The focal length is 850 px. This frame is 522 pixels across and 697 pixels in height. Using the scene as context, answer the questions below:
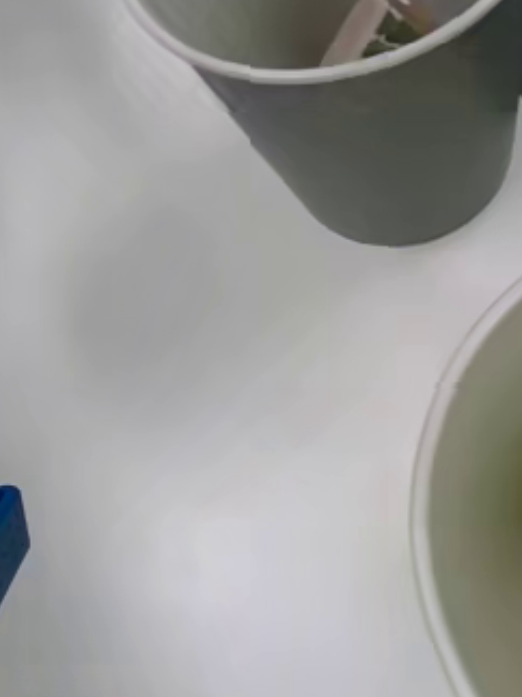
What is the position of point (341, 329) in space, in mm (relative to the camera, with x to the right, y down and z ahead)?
(52, -13, 547)

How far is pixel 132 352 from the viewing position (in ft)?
1.919

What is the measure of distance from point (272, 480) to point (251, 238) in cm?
16.6

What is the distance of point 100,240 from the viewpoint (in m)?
0.621

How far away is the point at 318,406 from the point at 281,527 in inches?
2.96

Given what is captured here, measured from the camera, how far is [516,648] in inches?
14.66

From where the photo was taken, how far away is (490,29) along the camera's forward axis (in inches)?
13.45

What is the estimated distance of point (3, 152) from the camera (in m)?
0.673

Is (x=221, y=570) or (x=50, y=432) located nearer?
(x=221, y=570)

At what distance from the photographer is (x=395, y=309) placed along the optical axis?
540 millimetres

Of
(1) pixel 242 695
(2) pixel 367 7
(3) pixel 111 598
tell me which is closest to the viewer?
(2) pixel 367 7

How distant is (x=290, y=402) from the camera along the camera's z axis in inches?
21.34

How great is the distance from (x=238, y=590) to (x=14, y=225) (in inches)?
12.48

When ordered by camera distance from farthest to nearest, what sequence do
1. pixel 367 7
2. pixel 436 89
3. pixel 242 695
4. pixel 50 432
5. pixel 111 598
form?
pixel 50 432 → pixel 111 598 → pixel 242 695 → pixel 367 7 → pixel 436 89

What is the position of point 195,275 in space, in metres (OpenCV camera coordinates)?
(-0.044, -0.052, 0.590)

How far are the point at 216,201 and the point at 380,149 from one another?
21.6cm

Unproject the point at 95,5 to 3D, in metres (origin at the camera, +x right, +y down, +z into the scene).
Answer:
(-0.138, -0.287, 0.697)

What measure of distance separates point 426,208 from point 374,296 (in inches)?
3.08

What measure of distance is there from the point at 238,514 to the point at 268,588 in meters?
0.047

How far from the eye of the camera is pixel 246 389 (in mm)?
553

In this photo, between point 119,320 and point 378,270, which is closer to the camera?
point 378,270

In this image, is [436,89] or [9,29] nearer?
[436,89]

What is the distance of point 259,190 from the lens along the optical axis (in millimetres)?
596
